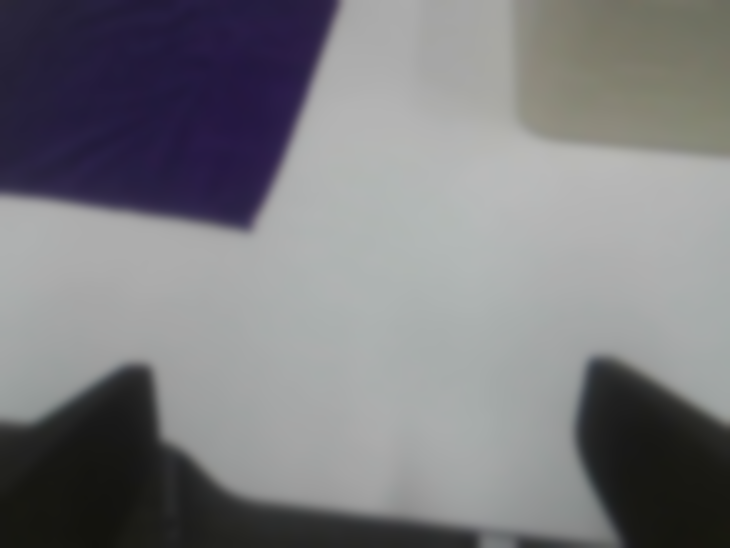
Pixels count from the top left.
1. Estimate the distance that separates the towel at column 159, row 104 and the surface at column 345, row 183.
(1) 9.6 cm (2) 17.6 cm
(2) 17.6 cm
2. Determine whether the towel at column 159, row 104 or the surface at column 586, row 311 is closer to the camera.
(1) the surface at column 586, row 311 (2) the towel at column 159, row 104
(1) the surface at column 586, row 311
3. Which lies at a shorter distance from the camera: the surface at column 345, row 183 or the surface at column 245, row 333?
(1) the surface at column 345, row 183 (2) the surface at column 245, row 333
(2) the surface at column 245, row 333
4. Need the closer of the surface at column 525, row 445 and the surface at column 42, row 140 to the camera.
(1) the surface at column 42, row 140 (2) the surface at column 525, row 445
(2) the surface at column 525, row 445
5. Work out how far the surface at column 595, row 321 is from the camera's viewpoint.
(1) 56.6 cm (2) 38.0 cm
(2) 38.0 cm
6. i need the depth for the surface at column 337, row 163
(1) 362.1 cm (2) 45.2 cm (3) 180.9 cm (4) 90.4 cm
(2) 45.2 cm
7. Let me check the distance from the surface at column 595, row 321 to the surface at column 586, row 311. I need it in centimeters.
0.9 cm
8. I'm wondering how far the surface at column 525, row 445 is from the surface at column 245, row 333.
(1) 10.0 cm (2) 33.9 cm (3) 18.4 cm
(3) 18.4 cm
